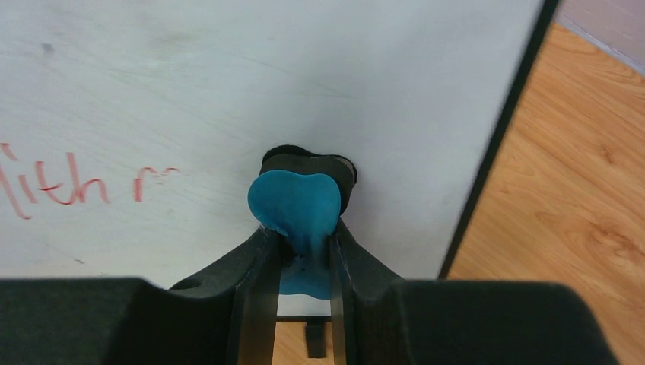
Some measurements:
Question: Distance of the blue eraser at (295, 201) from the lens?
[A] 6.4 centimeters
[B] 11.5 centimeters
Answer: B

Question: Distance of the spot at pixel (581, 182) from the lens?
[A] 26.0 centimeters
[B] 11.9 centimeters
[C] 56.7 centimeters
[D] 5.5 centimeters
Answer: A

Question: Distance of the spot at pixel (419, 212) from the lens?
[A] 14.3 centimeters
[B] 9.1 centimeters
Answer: A

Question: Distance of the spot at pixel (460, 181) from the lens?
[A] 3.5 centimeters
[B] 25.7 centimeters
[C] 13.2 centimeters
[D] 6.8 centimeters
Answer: C

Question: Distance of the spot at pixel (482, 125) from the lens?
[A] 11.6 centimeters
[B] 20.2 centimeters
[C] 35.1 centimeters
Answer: A

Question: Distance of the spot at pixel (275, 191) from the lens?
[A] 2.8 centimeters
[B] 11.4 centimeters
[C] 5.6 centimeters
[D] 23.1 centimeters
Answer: B

